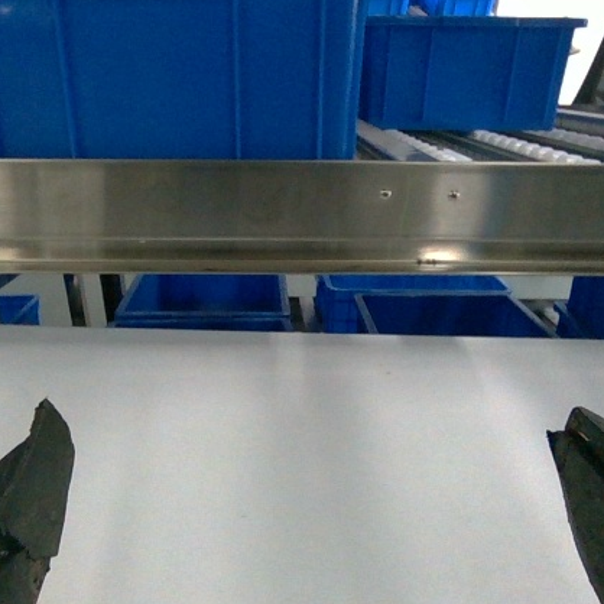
The in-plane displacement between the gripper axis and the deep blue plastic crate seen at (x=113, y=54) amounts to 0.126 m left and 0.008 m up.
The forward offset of the deep blue plastic crate seen at (x=113, y=54) from the gripper's fingertips along the tool axis is 0.412 m.
